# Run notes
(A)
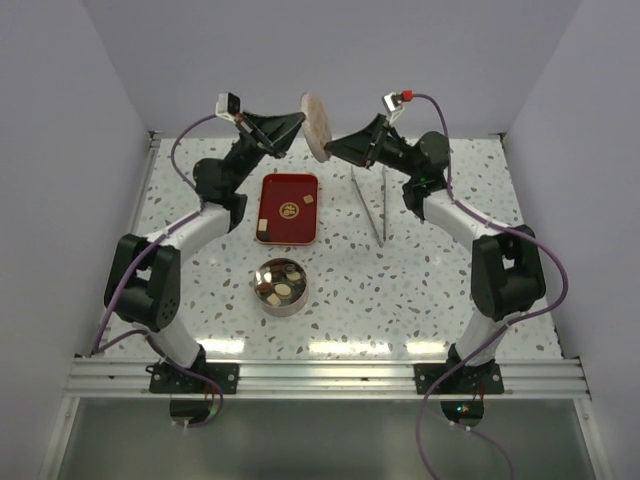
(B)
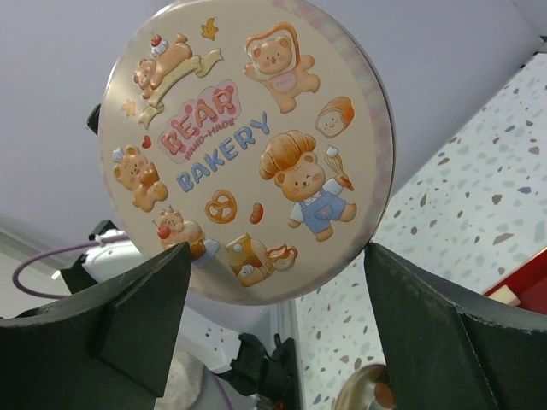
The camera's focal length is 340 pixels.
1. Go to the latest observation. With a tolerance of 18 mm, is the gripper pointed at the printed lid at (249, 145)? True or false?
False
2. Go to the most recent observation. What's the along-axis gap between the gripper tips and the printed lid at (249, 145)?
19 mm
